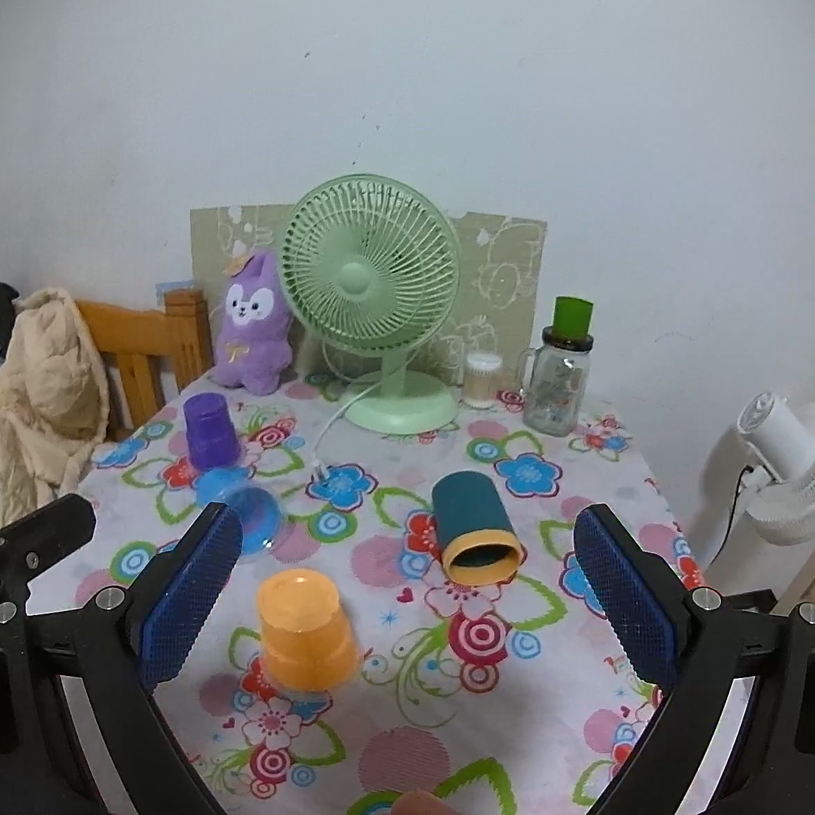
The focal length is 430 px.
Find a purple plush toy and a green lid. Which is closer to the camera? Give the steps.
Purple plush toy: at (250, 354), depth: about 62.1 cm
Green lid: at (573, 313), depth: about 51.9 cm
Depths: 51.9 < 62.1
Answer: green lid
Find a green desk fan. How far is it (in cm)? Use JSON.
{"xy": [369, 270], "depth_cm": 43.7}
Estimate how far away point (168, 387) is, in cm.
78.5
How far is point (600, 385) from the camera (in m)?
0.690
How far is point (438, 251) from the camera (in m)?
0.436
